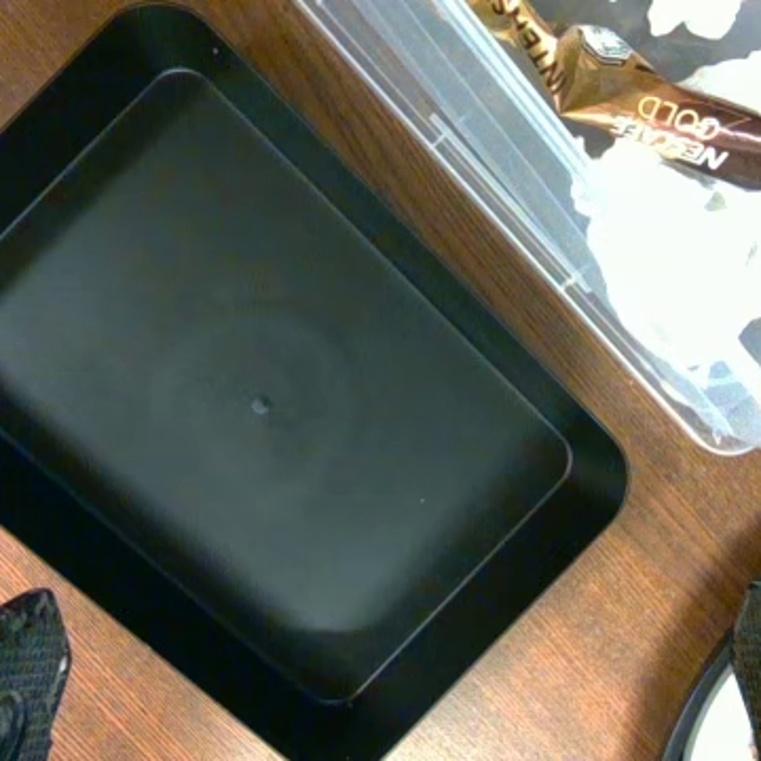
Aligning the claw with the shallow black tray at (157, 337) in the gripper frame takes 11 centimeters to the left and 4 centimeters down.
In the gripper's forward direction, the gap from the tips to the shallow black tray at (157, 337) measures 20 centimeters.
